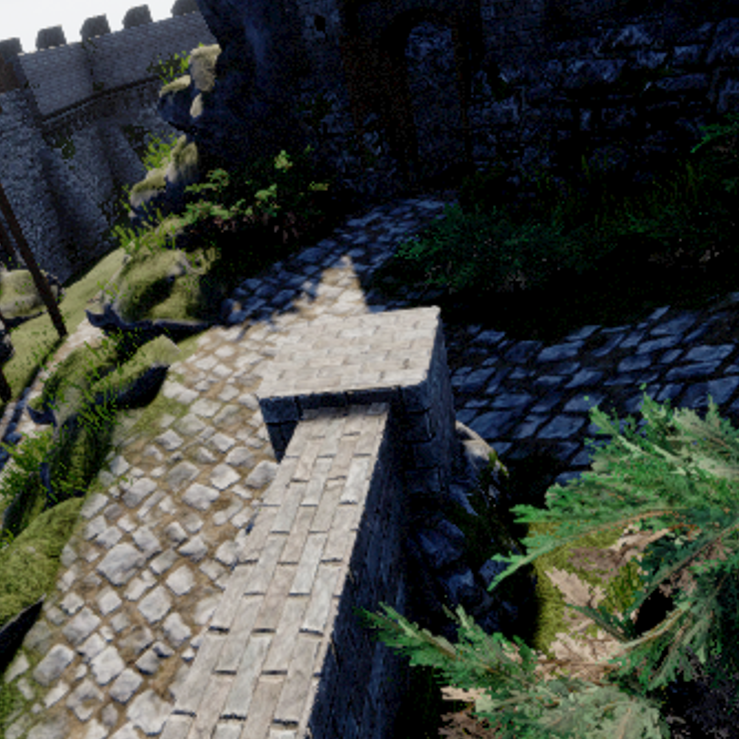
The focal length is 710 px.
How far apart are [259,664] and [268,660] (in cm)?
3

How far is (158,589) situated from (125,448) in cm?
234

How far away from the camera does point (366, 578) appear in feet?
10.0

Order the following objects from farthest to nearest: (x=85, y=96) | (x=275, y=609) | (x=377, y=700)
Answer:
(x=85, y=96), (x=377, y=700), (x=275, y=609)

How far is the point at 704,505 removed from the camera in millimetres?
1654

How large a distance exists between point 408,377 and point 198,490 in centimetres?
458

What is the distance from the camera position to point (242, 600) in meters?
2.73

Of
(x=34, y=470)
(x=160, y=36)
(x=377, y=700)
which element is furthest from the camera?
(x=160, y=36)

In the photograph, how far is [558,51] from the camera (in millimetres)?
10032

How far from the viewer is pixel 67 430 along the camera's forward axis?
957 centimetres

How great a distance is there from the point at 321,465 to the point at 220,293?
8.58 m

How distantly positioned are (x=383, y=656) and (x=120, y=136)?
140 feet

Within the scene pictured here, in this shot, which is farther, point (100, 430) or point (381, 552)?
point (100, 430)

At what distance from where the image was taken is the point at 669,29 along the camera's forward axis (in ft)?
29.7

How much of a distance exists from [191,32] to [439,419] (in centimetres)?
4539

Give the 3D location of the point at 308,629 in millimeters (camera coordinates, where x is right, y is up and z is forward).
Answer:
(-229, -970, 2533)

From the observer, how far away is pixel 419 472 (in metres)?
4.09

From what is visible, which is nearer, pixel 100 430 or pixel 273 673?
pixel 273 673

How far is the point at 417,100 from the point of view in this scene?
13444 millimetres

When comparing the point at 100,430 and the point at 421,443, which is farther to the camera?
the point at 100,430

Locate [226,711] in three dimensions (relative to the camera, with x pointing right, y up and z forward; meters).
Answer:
(-0.49, -1.16, 2.27)

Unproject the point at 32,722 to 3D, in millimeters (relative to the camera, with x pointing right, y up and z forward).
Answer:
(-3032, -3172, 5874)

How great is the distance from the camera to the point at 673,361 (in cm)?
570
